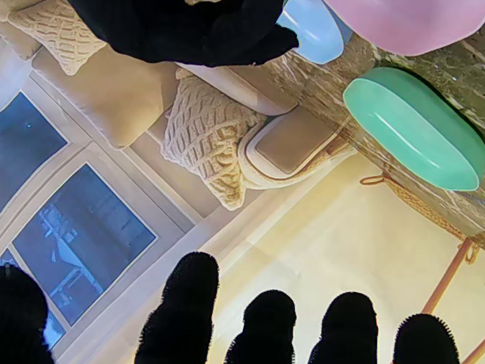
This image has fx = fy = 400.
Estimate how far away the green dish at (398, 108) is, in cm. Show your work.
Real span ≈ 12.4 cm
Edges: (363, 76), (478, 185)
Apparent span = √((478 - 363)² + (185 - 76)²) = 158 px
Depth = focal length × real span / apparent span = 400 × 12.4 / 158 = 31.4 cm
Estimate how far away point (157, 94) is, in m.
0.769
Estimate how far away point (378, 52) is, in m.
0.304
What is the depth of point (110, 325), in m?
0.619
